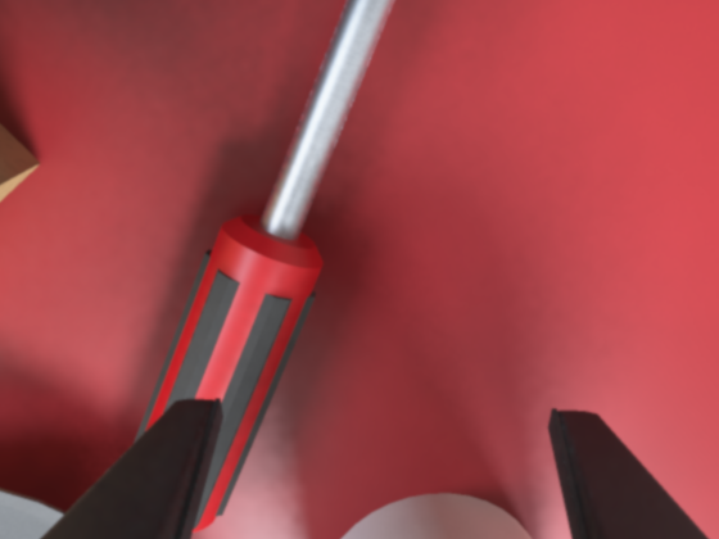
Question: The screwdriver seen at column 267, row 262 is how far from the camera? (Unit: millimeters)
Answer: approx. 146 millimeters

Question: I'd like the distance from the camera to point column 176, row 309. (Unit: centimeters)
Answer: approx. 17.2 centimeters

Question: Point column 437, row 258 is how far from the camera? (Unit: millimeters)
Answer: approx. 174 millimeters

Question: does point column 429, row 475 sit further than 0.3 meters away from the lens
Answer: no

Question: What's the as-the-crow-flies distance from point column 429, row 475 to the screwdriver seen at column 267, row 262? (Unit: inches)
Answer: approx. 3.2 inches

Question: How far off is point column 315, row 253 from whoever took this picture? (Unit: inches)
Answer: approx. 6.1 inches

